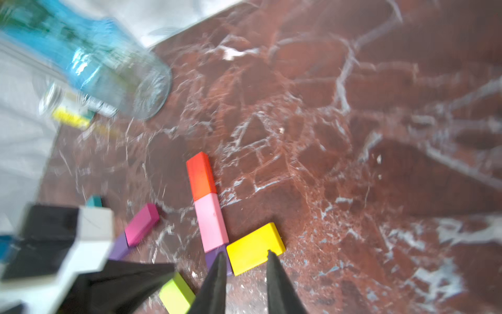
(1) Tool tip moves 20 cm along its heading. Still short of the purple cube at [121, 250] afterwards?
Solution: no
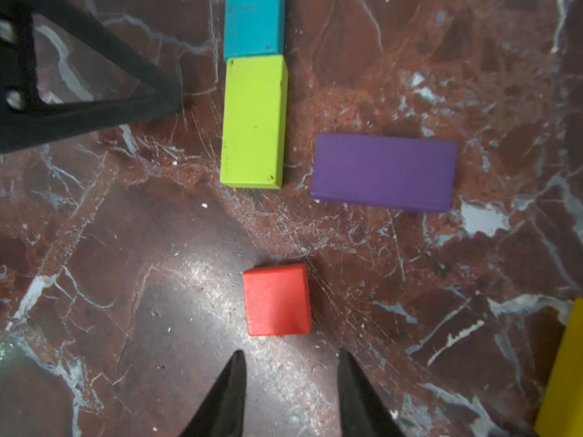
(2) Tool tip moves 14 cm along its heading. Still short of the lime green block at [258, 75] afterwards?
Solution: no
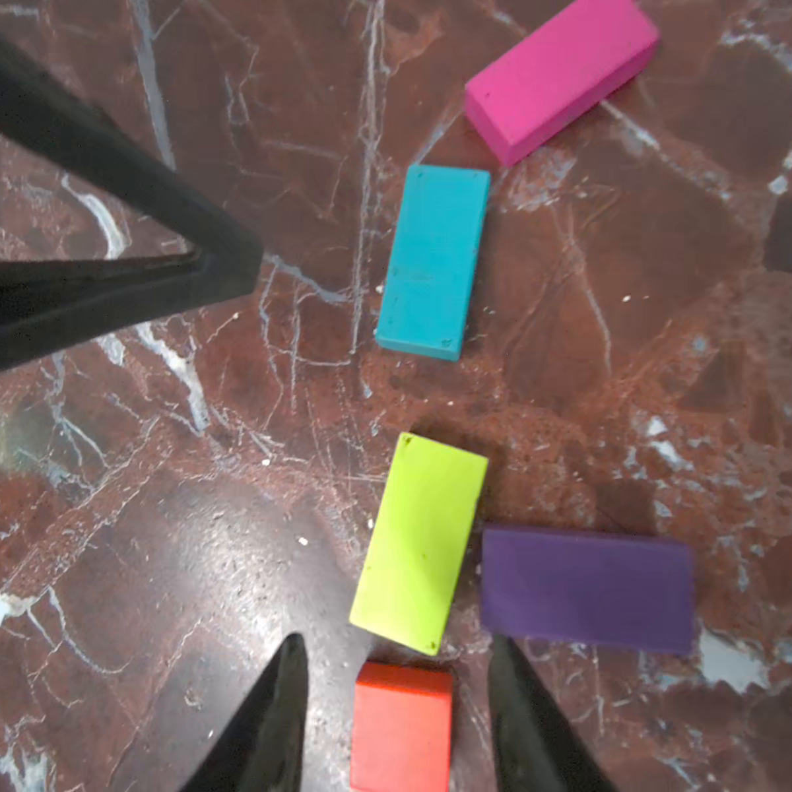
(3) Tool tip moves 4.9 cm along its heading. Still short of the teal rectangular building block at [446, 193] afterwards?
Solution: yes
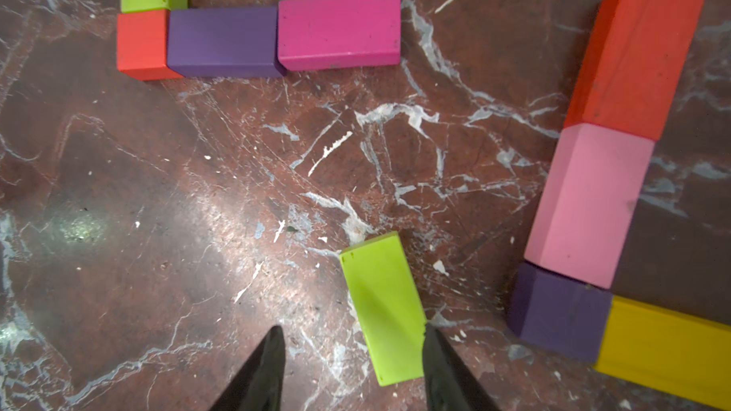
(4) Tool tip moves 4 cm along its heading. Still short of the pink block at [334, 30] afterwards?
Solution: yes
